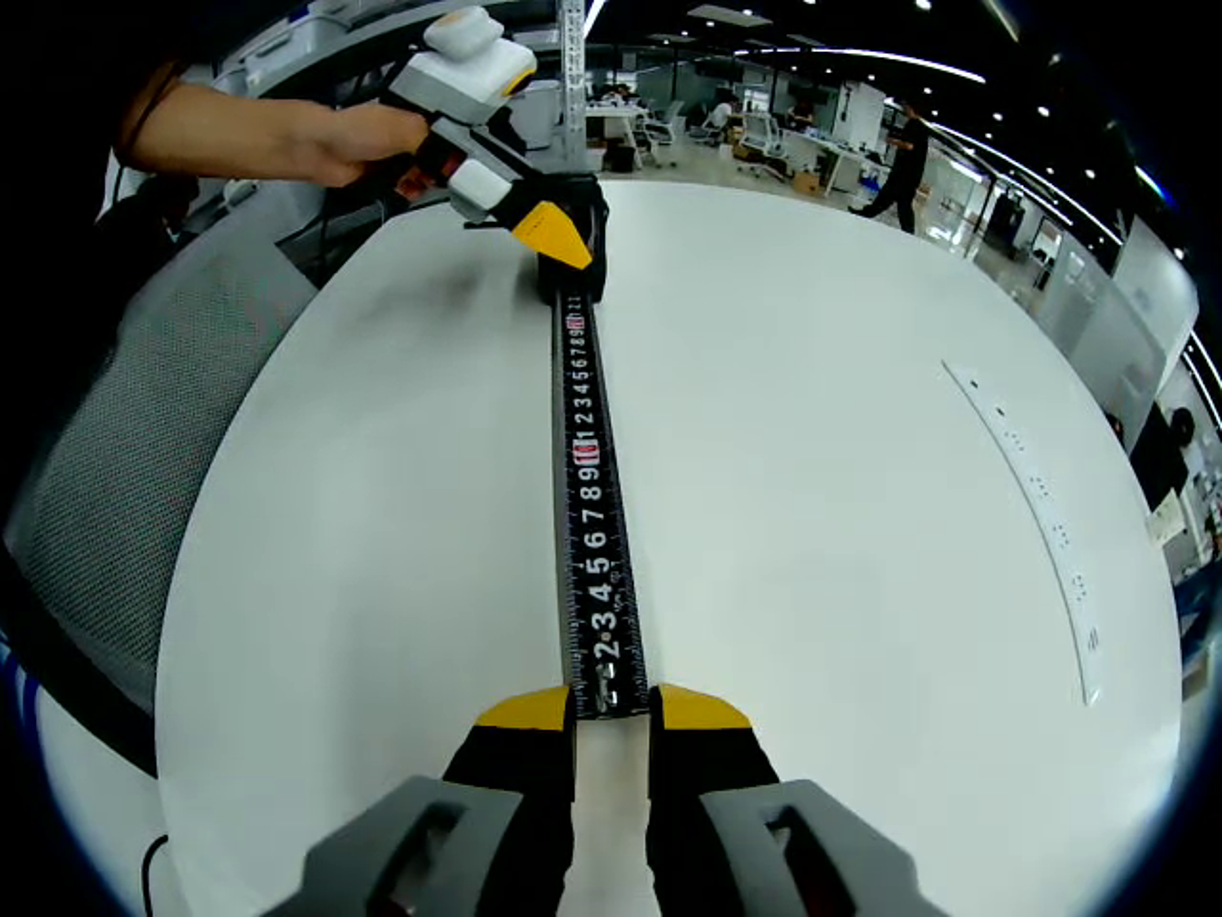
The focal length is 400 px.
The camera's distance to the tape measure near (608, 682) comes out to 10.8 cm.
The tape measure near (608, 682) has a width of 2.3 cm.
